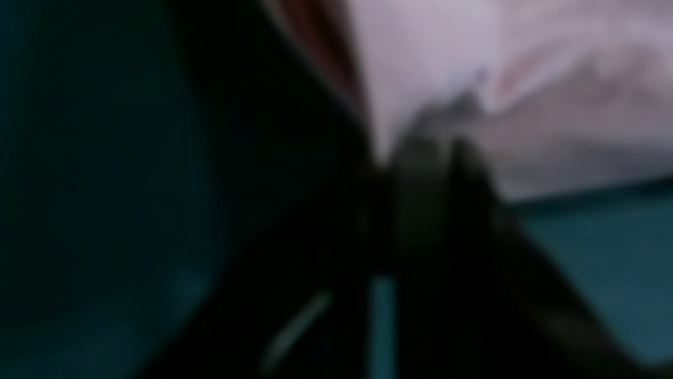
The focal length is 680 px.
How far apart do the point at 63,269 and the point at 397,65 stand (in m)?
0.061

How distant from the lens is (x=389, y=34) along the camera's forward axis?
10.9cm

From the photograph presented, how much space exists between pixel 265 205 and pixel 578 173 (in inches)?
2.37

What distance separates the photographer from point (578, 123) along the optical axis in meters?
0.126

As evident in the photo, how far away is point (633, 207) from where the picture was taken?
141 millimetres

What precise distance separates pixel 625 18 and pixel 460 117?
4.1 cm

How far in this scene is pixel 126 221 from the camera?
0.112m

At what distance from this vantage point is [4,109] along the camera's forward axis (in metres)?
0.105

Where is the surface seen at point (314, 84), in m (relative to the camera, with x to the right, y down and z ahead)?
(-0.003, -0.017, 0.115)

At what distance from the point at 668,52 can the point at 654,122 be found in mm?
14

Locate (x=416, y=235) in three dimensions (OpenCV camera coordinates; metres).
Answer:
(0.011, 0.007, 0.095)

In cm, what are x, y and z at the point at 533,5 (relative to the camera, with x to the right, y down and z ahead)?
(3.6, -3.3, 12.3)

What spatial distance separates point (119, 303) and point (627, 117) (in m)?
0.098

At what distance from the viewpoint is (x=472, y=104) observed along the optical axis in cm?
11.8

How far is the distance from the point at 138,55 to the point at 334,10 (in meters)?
0.030

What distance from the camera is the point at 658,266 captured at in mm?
147

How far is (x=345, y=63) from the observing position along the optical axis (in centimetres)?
10.9

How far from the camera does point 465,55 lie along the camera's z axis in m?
0.115
